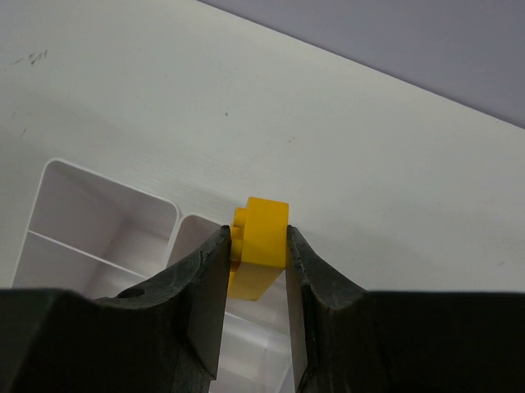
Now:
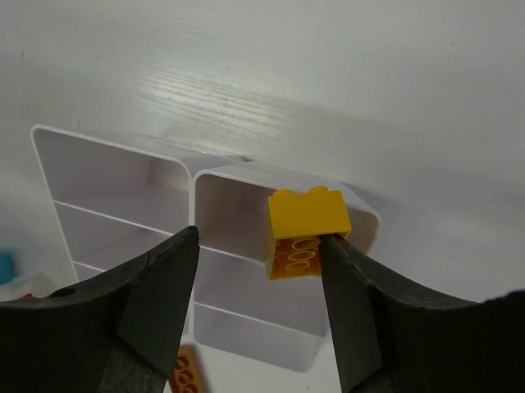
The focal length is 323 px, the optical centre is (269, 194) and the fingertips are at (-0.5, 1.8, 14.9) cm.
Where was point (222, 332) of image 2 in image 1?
out of view
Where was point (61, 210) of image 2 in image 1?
[31, 240]
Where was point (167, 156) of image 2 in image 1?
[161, 197]
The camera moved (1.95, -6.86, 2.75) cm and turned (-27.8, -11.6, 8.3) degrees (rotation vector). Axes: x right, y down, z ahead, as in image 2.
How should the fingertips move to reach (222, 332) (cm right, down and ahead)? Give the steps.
Same point in image 1: out of view, so can't triangulate
Estimated depth: about 26.6 cm
Right of the camera: about -3.8 cm
Down from the camera: about 11.5 cm
From the fingertips = (right, down, depth) - fingertips = (-3.8, 11.5, 26.6) - (-0.5, 1.8, 14.9) = (-3.3, 9.7, 11.7) cm
Is that point where the fingertips would close? no
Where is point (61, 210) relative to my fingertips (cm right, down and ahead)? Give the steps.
Same point in image 1: (31, 240)
Lens distortion: small
With the camera's turn undone = (31, 240) rotated by (27.8, 11.6, -8.3) degrees = (113, 110)
Shift in y = 110 - 210 = -100 px
Pixels from centre = 110 - 194 = -84 px
Depth = (focal length * move down - pixels from centre * move ahead) / shift = (323 * (-6.86) - (-84) * 2.75) / (-100) = (-2215.78 - (-231)) / (-100) = -1984.78 / (-100) = 19.8 cm
Right of the camera: about -12.9 cm
Down from the camera: about 0.9 cm
From the fingertips = (right, down, depth) - fingertips = (-12.9, 0.9, 19.8) - (-0.5, 1.8, 14.9) = (-12.4, -0.9, 4.9) cm
Is that point where the fingertips would close? no
